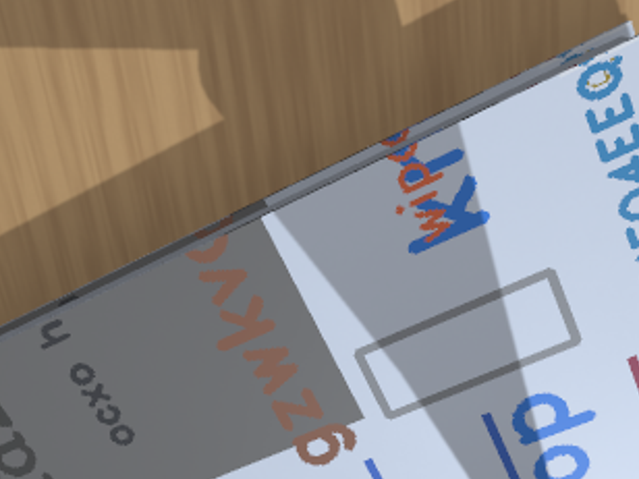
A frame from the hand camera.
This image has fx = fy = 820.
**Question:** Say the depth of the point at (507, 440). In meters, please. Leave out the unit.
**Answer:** 0.149

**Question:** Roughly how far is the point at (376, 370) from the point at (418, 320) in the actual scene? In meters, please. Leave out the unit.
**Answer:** 0.012

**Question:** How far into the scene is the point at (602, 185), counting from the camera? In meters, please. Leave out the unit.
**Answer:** 0.135

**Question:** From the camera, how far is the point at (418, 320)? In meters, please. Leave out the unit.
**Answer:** 0.141

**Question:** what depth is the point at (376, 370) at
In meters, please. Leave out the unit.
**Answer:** 0.144

